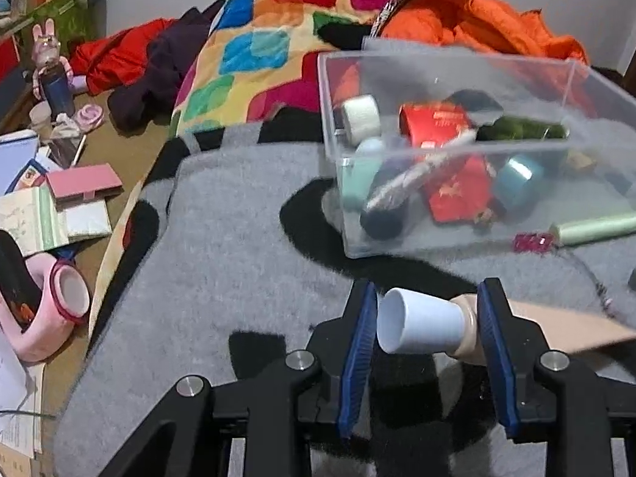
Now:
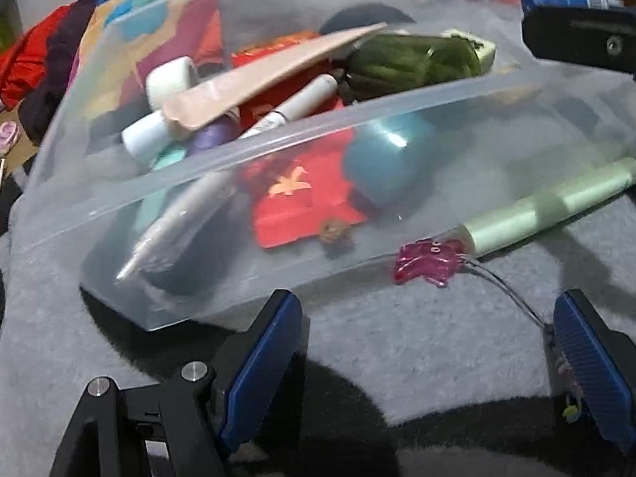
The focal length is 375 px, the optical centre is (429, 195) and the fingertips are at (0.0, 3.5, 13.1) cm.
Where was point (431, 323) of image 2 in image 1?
[536, 273]
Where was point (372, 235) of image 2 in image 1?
[500, 226]
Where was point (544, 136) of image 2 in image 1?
[596, 190]
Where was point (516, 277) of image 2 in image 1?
[582, 258]
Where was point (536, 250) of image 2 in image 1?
[591, 248]
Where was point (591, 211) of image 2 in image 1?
[624, 236]
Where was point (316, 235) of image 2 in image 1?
[470, 219]
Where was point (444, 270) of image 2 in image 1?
[542, 248]
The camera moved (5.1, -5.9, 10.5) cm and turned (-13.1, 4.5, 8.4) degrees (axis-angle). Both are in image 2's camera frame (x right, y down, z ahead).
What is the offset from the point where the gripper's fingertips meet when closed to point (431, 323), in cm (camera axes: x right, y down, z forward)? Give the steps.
Same point in image 1: (536, 273)
Lens distortion: small
With the camera's turn undone = (536, 273) rotated by (13.1, -4.5, -8.4) degrees = (507, 172)
Shift in y = 172 - 323 = -151 px
Pixels from centre = 172 - 195 = -23 px
Depth = (focal length * move down - pixels from centre * move ahead) / shift = (375 * (-5.9) - (-23) * 10.5) / (-151) = (-2212.5 - (-241.5)) / (-151) = -1971 / (-151) = 13.1 cm
Right of the camera ~ 0.1 cm
Down from the camera ~ 4.6 cm
Offset = (right, down, depth) - fingertips = (0.1, 4.6, 13.1) - (0.0, 3.5, 13.1) = (0.1, 1.1, 0.0) cm
Between the fingers? maybe
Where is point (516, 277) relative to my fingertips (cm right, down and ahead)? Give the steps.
Same point in image 1: (582, 258)
Lens distortion: small
With the camera's turn undone = (582, 258) rotated by (13.1, -4.5, -8.4) degrees = (549, 151)
Shift in y = 151 - 277 = -126 px
Pixels from centre = 151 - 195 = -44 px
Depth = (focal length * move down - pixels from centre * move ahead) / shift = (375 * (-5.9) - (-44) * 10.5) / (-126) = (-2212.5 - (-462)) / (-126) = -1750.5 / (-126) = 13.9 cm
Right of the camera ~ 3.3 cm
Down from the camera ~ 3.2 cm
Offset = (right, down, depth) - fingertips = (3.3, 3.2, 13.9) - (0.0, 3.5, 13.1) = (3.3, -0.3, 0.8) cm
Between the fingers? maybe
